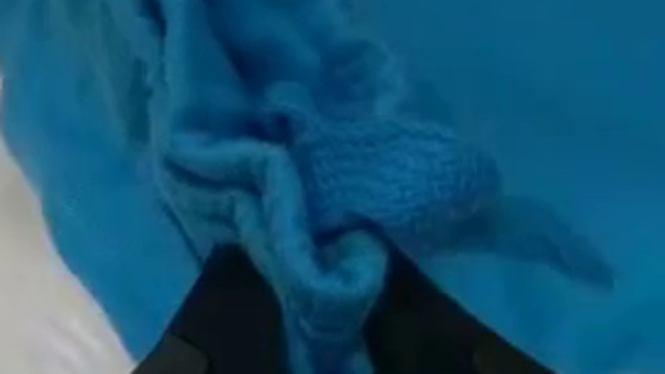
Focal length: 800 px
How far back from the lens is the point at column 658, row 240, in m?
~0.193m
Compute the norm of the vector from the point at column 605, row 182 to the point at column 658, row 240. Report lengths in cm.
~1.7cm
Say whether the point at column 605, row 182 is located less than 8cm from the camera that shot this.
no
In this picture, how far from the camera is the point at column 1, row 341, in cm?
~19.5cm
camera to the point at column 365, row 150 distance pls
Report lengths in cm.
~10.2cm
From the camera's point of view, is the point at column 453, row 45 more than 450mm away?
no
